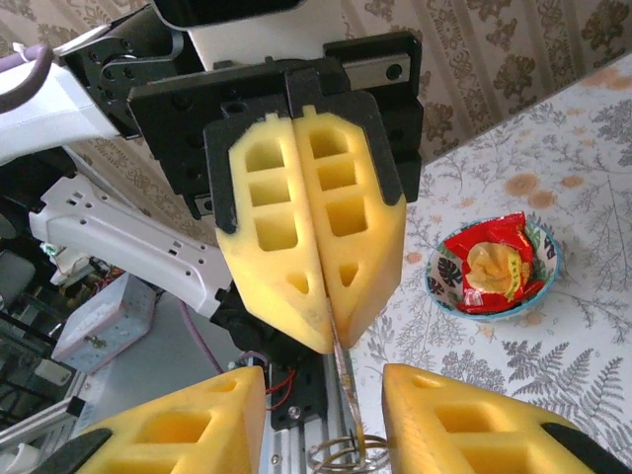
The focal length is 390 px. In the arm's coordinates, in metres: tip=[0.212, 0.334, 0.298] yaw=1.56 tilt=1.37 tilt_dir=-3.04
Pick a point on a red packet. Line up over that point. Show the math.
Red packet: pixel (498, 266)
Spot straight below the gripper: below the image
Error right in the image ≈ 0.067 m
Error up in the image ≈ 0.228 m
Image right, in the arm's axes = (cos(yaw), sin(yaw)) = (cos(1.56), sin(1.56)) = (0.011, 1.000)
Image up, in the arm's axes = (-sin(yaw), cos(yaw)) = (-1.000, 0.011)
Move = error right · image right + error up · image up = 0.067 · (0.011, 1.000) + 0.228 · (-1.000, 0.011) = (-0.227, 0.070) m
New position = tip + move = (0.212, 0.334) + (-0.227, 0.070) = (-0.015, 0.404) m
Distance to move = √((-0.227)² + 0.070²) = 0.238 m
Lined up already (within 0.02 m)? 0.238 ≥ 0.02, so no
